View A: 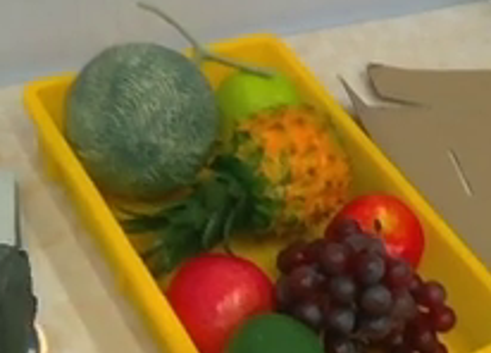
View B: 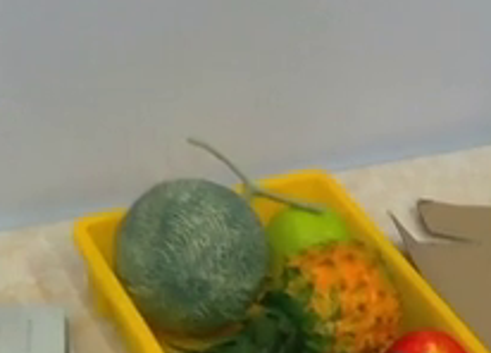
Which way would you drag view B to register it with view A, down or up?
up
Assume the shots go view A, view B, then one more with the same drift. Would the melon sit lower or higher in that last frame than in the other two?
lower
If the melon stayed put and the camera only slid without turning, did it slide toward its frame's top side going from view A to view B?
yes
